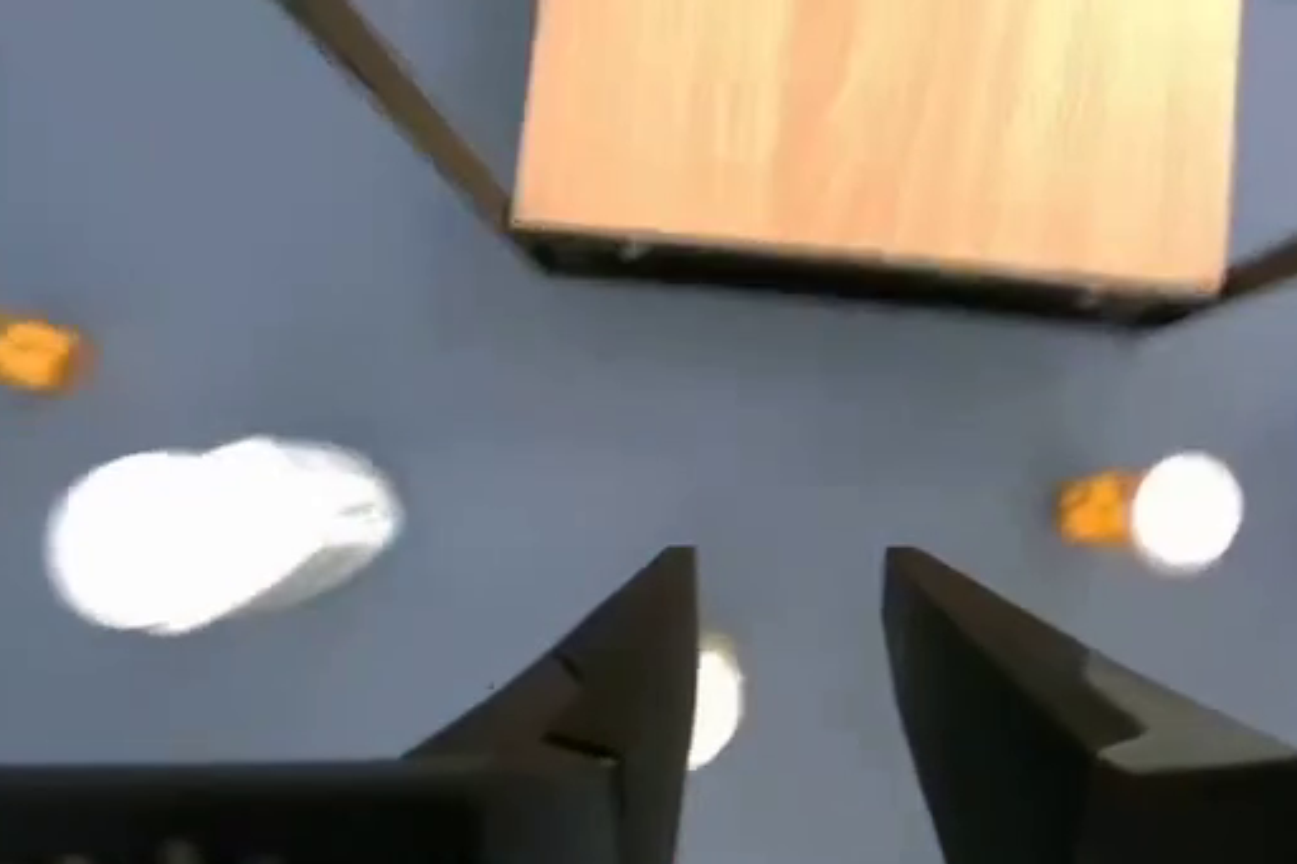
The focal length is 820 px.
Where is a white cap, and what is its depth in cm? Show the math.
Position in the image: (1189, 495)
Edges: (1142, 554), (1228, 468)
Apparent span = sqrt((1228 - 1142)**2 + (554 - 468)**2) = 122 px
Physical span ~ 2.9 cm
Depth = focal length * physical span / apparent span = 820 * 2.9 / 122 = 19.5 cm
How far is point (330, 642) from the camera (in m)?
0.263
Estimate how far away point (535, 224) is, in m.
0.221
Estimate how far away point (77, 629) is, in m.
0.265
